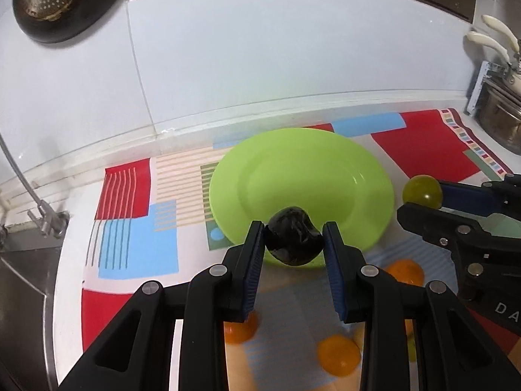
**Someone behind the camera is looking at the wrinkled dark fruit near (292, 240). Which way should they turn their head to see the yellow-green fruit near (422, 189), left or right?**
right

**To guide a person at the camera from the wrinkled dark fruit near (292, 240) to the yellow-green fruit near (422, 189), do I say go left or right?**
right

